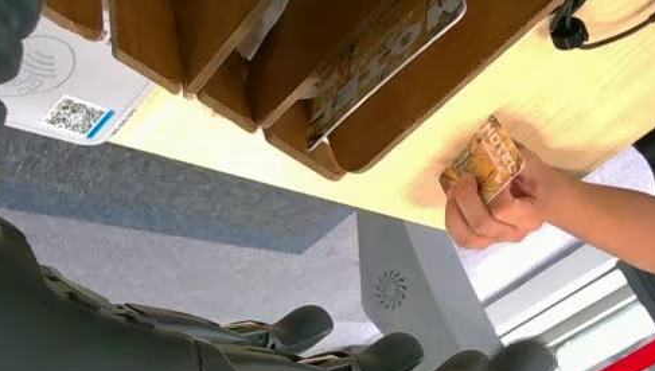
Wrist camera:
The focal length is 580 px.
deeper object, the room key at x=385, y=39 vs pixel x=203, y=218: pixel x=203, y=218
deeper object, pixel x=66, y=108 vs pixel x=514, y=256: pixel x=514, y=256
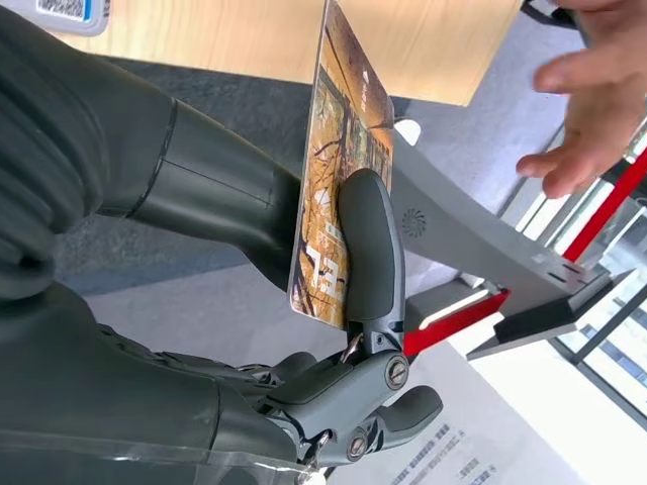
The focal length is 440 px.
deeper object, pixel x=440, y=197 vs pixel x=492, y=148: pixel x=492, y=148
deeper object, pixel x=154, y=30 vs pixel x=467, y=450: pixel x=467, y=450
